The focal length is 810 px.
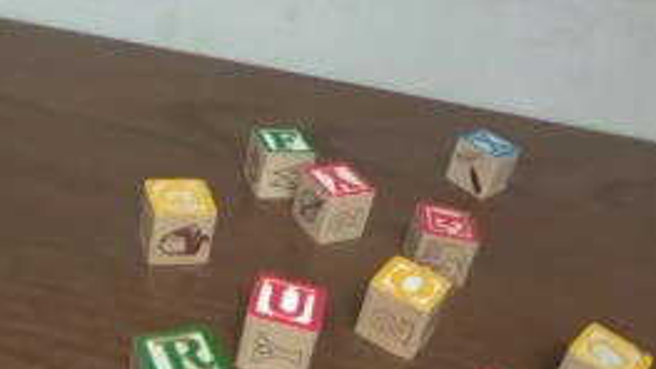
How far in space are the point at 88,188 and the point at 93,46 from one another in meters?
0.19

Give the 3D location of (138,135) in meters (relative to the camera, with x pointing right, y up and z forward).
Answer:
(-0.115, 0.029, 0.485)

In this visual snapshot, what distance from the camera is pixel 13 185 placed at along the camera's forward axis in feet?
1.35

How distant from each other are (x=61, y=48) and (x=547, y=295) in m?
0.37

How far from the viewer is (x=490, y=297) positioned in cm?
42.5

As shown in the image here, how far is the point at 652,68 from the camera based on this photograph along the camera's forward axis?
63.3 centimetres

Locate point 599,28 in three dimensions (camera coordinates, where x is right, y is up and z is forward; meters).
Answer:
(0.200, 0.115, 0.614)

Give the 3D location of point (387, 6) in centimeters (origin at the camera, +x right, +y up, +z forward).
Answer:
(4.3, 12.9, 59.8)

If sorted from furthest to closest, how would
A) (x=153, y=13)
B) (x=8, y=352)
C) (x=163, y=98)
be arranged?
(x=153, y=13) → (x=163, y=98) → (x=8, y=352)

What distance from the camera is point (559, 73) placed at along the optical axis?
2.071 ft

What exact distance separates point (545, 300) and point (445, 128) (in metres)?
0.19

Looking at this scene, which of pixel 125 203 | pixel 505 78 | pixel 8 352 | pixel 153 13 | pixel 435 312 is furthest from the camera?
pixel 505 78

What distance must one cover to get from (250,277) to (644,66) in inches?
15.34

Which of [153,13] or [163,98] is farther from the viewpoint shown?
[153,13]

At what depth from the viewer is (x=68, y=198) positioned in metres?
0.42

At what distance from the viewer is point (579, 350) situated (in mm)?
353

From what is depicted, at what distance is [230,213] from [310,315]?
0.405 ft

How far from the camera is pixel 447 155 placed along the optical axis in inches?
21.85

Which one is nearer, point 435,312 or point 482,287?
point 435,312

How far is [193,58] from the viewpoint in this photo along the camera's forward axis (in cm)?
60.2

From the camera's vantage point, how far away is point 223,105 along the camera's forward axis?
0.55 m

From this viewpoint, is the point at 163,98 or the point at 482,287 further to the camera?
the point at 163,98

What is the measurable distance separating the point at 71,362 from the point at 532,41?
0.43 metres
